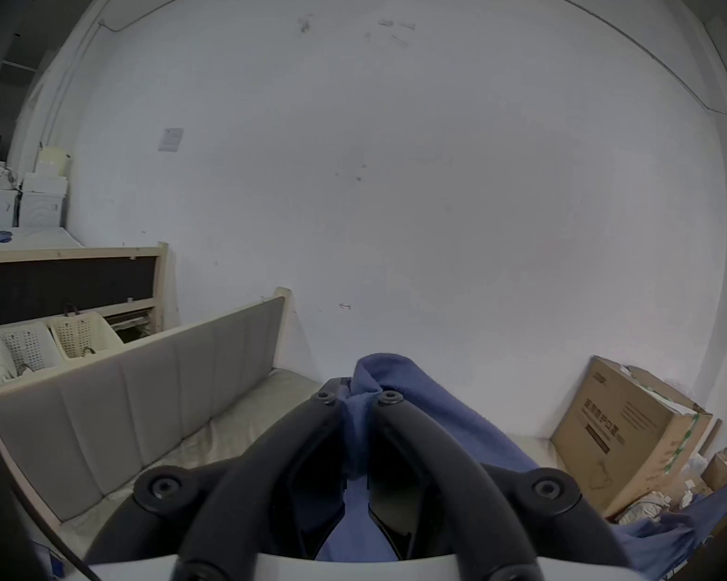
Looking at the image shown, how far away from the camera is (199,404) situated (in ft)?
2.17

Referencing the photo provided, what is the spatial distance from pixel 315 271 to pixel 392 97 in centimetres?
86.8

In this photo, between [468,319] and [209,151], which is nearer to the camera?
[468,319]

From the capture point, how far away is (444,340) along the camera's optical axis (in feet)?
3.56

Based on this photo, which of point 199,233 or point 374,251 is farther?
point 199,233

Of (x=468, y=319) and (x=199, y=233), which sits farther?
(x=199, y=233)

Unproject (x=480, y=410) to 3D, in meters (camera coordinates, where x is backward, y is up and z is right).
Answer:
(-1.095, -0.571, 0.543)

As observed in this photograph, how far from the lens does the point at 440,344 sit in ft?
3.57

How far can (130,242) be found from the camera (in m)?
1.38

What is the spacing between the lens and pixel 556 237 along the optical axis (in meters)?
0.93

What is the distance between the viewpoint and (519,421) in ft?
3.50

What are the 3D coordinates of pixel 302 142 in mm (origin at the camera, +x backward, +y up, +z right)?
(-1073, 683, -280)

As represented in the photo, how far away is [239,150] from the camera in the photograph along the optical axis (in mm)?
1135

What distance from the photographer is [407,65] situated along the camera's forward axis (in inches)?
36.39

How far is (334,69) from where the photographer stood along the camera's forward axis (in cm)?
98.7

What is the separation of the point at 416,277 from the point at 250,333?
67.6 cm

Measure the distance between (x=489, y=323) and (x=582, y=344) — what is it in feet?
1.72

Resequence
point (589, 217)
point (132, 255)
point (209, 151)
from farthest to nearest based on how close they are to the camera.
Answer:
point (209, 151) → point (132, 255) → point (589, 217)

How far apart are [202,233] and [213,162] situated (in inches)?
15.66

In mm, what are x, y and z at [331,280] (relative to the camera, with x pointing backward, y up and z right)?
(-1137, 44, -138)

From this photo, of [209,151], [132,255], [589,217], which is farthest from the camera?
[209,151]

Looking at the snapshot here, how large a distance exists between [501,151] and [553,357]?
3.100ft

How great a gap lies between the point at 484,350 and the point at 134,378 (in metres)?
1.20
